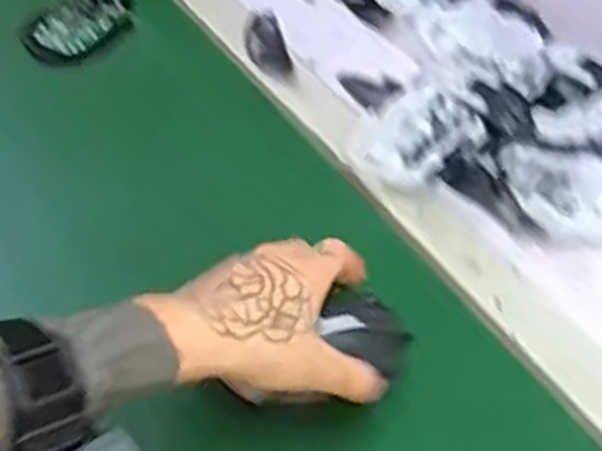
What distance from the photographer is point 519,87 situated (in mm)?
786

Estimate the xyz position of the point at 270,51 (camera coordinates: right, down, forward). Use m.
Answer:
(-0.030, -0.152, 0.799)

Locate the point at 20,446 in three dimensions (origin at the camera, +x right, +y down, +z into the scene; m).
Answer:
(-0.123, 0.096, 0.388)

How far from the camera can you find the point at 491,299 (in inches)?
24.98

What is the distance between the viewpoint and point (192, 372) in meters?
0.448

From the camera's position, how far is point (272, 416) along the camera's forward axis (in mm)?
534

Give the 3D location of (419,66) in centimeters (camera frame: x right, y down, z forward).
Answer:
(9.9, -13.9, 81.7)

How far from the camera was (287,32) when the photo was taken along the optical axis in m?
0.829

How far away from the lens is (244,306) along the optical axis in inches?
18.44

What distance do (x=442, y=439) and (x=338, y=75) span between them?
31.1 centimetres

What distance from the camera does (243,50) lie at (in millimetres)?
788

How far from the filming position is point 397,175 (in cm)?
68.1

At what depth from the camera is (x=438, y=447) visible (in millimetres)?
696
